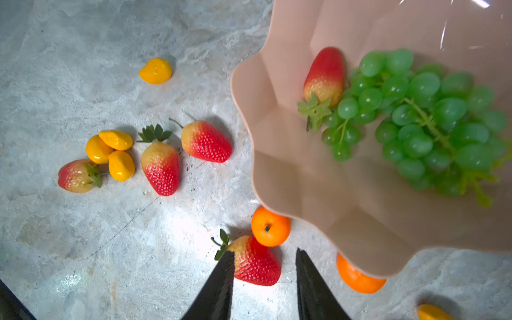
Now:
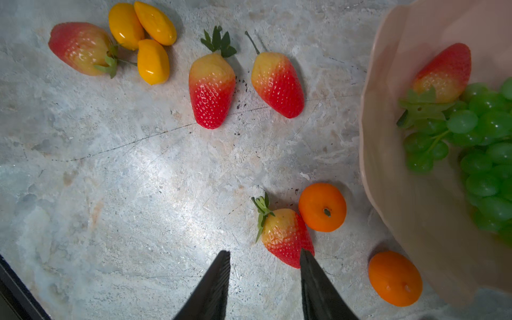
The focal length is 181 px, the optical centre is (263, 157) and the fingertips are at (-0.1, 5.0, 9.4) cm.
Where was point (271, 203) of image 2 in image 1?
[235, 235]
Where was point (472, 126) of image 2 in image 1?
[355, 108]
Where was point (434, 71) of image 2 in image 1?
[308, 81]
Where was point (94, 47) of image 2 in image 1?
[80, 174]
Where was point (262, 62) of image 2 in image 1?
[184, 134]
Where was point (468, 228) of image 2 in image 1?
[405, 191]
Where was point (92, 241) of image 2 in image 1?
[116, 315]
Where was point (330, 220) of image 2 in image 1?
[275, 233]
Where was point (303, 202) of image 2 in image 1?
[253, 226]
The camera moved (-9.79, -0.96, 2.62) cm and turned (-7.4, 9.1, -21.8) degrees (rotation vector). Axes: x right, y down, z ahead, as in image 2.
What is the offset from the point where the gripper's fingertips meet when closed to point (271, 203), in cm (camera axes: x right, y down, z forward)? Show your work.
Same point in image 1: (235, 235)
Lens distortion: small
Without the rotation = (235, 235) rotated by (7.4, -9.1, 21.8) degrees = (184, 191)
Parallax in x = 184 - 271 = -87 px
Pixels from centre = 184 - 263 = -79 px
Depth = (focal length * move right - pixels from centre * move ahead) / parallax = (181 * (-9.79) - (-79) * 2.62) / (-87) = (-1771.99 - (-206.98)) / (-87) = -1565.01 / (-87) = 18.0 cm
Right of the camera: about 0.9 cm
Down from the camera: about 4.2 cm
Offset = (right, down, depth) - fingertips = (0.9, 4.2, 18.0) - (-0.1, 5.0, 9.4) = (1.0, -0.8, 8.6) cm
If I closed now, would that point be between the fingertips? no
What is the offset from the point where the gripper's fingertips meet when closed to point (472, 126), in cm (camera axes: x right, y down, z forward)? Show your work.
Same point in image 1: (355, 108)
Lens distortion: small
Without the rotation = (355, 108) rotated by (7.4, -9.1, 21.8) degrees = (339, 119)
Parallax in x = 339 - 472 = -133 px
Pixels from centre = 339 - 263 = 76 px
Depth = (focal length * move right - pixels from centre * move ahead) / parallax = (181 * (-9.79) - 76 * 2.62) / (-133) = (-1771.99 - 199.12) / (-133) = -1971.11 / (-133) = 14.8 cm
Right of the camera: about 17.3 cm
Down from the camera: about -2.4 cm
Offset = (right, down, depth) - fingertips = (17.3, -2.4, 14.8) - (-0.1, 5.0, 9.4) = (17.4, -7.4, 5.4) cm
If I closed now, would that point be between the fingertips? no
